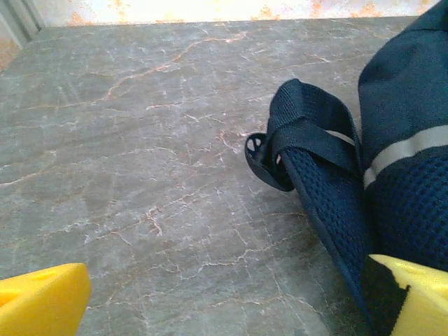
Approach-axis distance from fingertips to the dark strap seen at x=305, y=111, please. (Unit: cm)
In the pointing direction, the distance still to close between the jaws and the dark strap seen at x=305, y=111 is 8.3 centimeters.
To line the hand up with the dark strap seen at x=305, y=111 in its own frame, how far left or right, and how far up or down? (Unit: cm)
The alignment correction needed for the dark strap seen at x=305, y=111 in the gripper's frame is 4.5 centimeters right and 3.4 centimeters up.
